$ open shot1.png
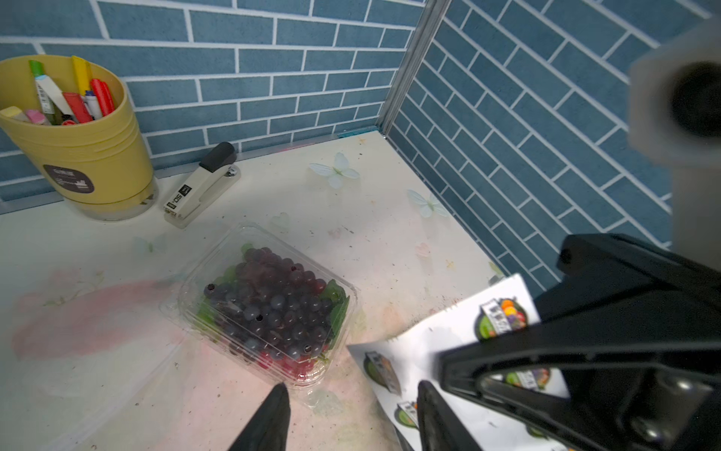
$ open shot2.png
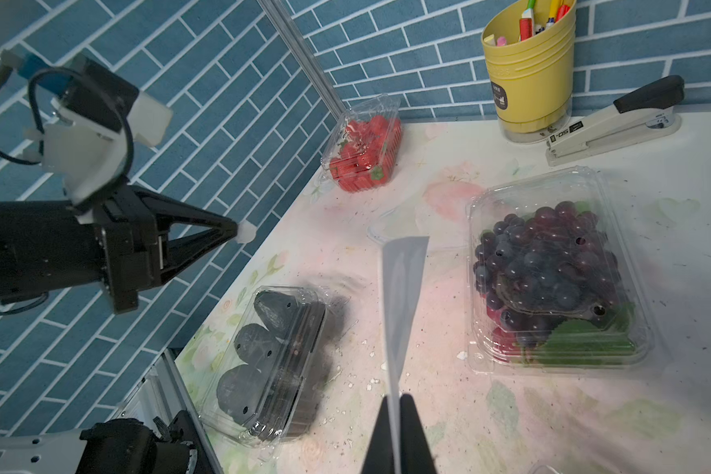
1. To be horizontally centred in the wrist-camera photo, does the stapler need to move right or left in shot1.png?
Right
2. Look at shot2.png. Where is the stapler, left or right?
Right
